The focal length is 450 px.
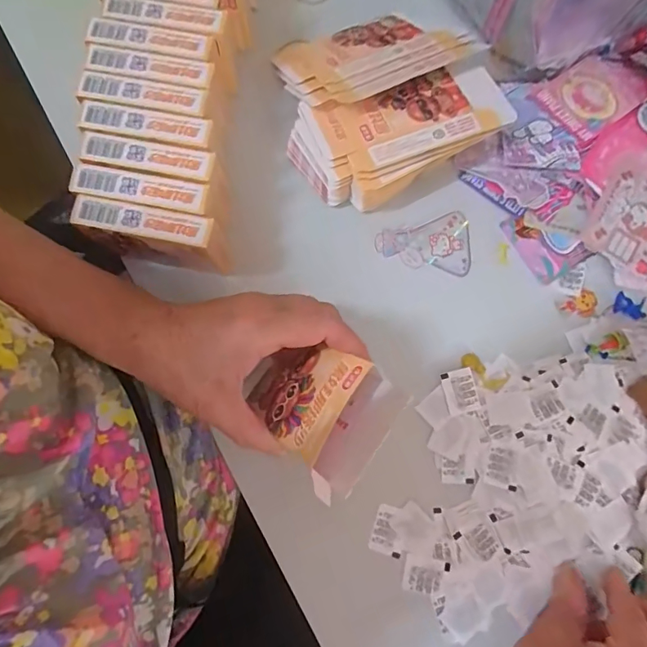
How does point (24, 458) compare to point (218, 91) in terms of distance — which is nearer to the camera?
point (24, 458)

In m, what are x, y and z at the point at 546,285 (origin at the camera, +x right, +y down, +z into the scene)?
(0.177, -0.030, 0.361)

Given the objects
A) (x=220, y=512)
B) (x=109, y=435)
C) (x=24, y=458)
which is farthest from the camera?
(x=220, y=512)

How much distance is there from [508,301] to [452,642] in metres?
0.243

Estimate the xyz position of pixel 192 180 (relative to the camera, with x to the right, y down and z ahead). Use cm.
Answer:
(-8.6, -9.4, 29.9)

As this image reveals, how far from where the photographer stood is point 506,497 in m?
0.321

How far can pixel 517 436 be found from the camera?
329 mm

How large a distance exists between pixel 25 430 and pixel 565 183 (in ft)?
1.313

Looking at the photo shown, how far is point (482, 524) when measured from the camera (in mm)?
320

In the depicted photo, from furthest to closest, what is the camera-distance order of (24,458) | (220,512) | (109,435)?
1. (220,512)
2. (109,435)
3. (24,458)

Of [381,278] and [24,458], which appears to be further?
[381,278]

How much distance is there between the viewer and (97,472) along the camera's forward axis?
24.4cm

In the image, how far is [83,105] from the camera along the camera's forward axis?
311mm

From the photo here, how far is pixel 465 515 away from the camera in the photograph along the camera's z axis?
0.321 metres

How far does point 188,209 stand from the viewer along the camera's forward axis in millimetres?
297

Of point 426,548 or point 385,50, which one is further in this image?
point 385,50

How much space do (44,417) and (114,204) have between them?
0.148m

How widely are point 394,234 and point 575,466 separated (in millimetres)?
215

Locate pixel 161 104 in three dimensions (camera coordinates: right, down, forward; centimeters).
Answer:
(-11.1, -15.0, 31.1)

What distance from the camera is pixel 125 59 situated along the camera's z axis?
0.315 m

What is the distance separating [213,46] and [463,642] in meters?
0.449

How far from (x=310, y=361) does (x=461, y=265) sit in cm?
15.6

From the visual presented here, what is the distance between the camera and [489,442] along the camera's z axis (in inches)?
12.95
